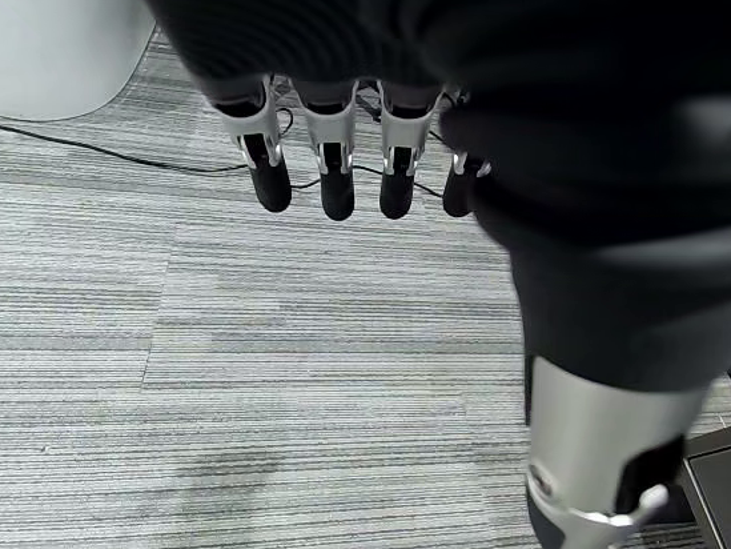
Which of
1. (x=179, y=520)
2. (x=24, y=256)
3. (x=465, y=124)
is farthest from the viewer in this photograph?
(x=24, y=256)

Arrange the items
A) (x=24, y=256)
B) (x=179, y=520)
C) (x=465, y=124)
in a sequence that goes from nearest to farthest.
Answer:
1. (x=465, y=124)
2. (x=179, y=520)
3. (x=24, y=256)

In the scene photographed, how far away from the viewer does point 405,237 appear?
0.778 meters

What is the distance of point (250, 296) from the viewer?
2.137 ft

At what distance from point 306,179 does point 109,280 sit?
0.377m

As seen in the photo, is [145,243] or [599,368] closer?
[599,368]

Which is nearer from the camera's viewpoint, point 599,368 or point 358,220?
point 599,368

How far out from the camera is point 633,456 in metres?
0.072

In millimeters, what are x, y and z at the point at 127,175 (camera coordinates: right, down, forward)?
(-414, -171, 760)

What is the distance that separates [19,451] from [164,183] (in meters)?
0.457

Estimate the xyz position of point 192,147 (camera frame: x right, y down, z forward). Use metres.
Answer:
(-0.327, -0.240, 0.824)

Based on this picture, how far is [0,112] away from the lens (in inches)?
30.79

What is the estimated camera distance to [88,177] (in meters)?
0.742

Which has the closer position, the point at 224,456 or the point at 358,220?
the point at 224,456

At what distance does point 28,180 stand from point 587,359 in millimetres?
897

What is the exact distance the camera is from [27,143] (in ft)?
2.519

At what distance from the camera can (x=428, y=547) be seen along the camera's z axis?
19.04 inches

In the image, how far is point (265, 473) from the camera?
0.505m

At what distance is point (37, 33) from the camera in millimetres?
690

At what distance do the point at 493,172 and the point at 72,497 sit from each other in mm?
589

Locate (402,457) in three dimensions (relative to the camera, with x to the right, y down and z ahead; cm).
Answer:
(5.0, 24.8, 54.1)

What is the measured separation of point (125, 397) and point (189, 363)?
0.271ft

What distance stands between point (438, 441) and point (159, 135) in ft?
2.460
